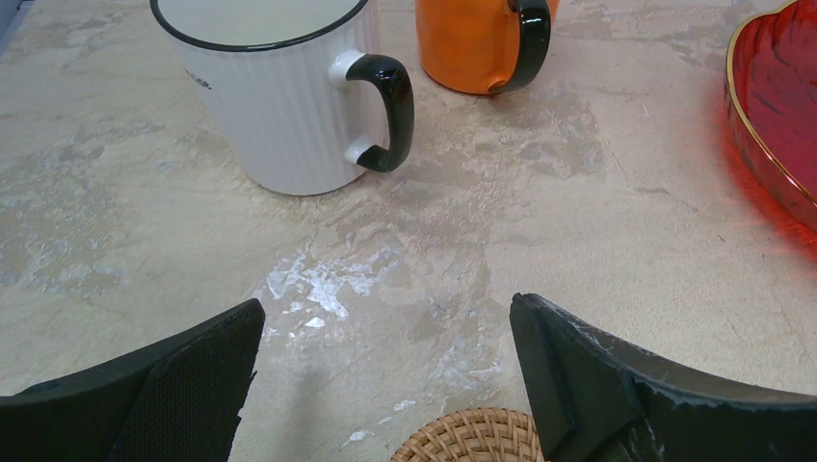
Gripper needs clearance from the orange mug at (484,38). Right or left?
Options: left | right
left
Going by the photo, to move the orange mug at (484,38) to where the white mug at (276,55) is, would you go right or left?
Options: left | right
left
compared to the white mug at (276,55), is the orange mug at (484,38) closer to or farther from the camera?
Options: closer | farther
farther
